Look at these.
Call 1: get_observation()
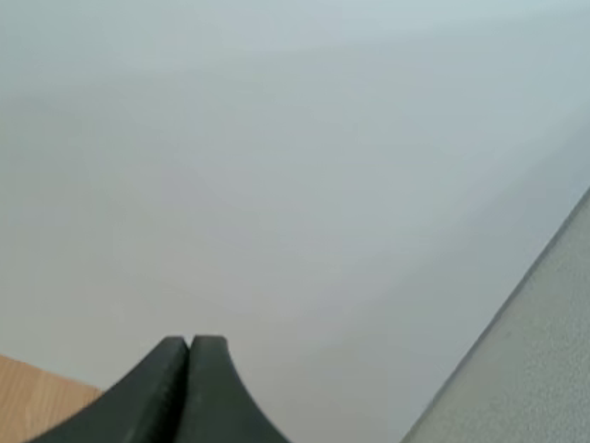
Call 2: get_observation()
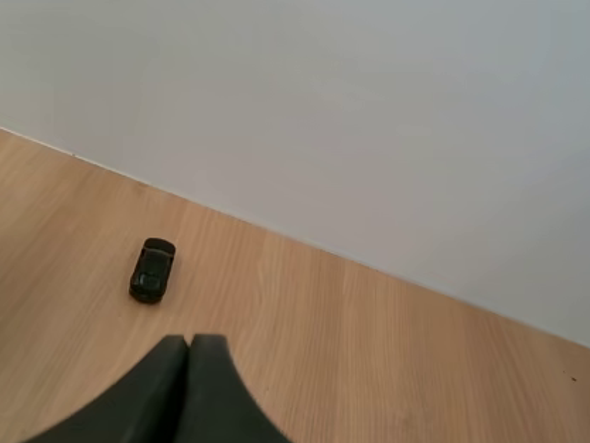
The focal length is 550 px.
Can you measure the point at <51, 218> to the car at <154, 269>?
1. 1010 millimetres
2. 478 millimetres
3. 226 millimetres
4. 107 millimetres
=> 4
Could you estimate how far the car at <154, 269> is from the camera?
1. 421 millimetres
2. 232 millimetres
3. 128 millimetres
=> 1
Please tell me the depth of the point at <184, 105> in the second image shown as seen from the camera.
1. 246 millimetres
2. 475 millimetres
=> 2
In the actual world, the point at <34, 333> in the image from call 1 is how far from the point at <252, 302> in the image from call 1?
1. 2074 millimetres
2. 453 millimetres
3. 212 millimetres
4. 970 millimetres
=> 3
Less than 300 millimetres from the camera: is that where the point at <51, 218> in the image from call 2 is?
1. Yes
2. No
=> 2
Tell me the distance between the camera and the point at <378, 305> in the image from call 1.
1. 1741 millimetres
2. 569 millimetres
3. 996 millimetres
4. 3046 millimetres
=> 2
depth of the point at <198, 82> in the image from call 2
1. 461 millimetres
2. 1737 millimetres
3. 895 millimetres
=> 1
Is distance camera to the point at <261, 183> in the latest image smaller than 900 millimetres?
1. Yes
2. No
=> 1
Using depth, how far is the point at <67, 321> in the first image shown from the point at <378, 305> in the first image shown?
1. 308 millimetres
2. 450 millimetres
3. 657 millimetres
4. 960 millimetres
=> 1
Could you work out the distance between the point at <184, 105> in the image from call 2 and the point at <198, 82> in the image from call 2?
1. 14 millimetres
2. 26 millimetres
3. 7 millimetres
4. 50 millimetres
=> 2
